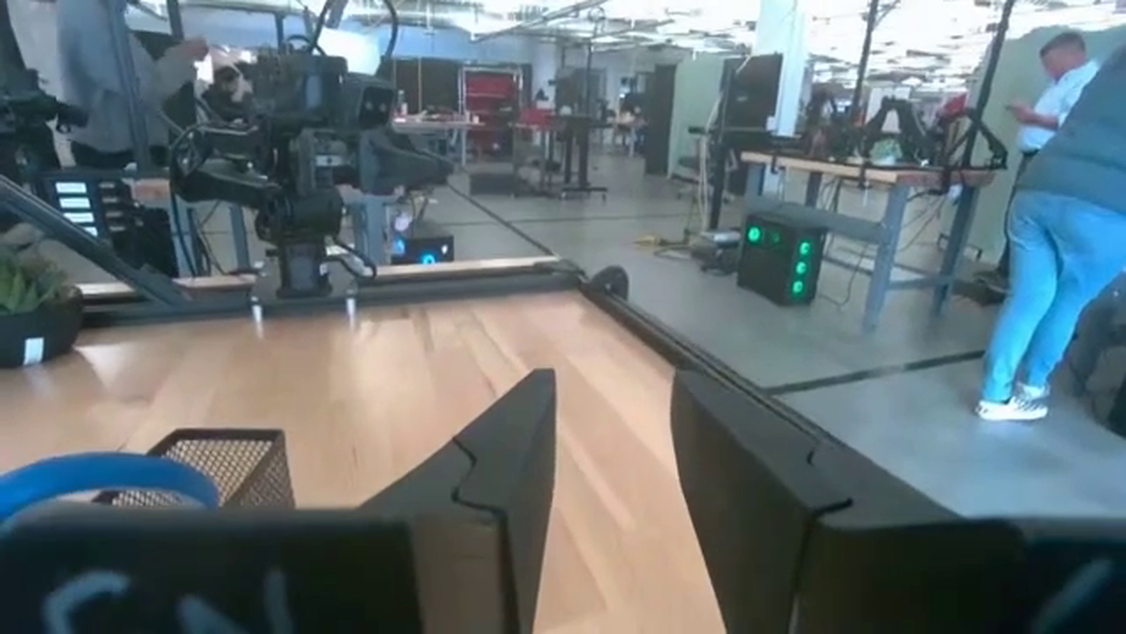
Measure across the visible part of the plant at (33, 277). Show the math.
Actual span ≈ 5.5 cm
Opposite edges: (33, 252), (33, 310)
Span in pixels = 310 - 252 = 58 px
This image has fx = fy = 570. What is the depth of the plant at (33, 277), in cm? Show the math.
Depth = focal length * actual span / span in pixels = 570 * 5.5 / 58 = 54.1 cm
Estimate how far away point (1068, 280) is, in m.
1.963
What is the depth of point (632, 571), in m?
0.328
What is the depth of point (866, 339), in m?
2.963
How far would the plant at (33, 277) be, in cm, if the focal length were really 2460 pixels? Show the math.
Depth = focal length * actual span / span in pixels = 2460 * 5.5 / 58 = 233.3 cm
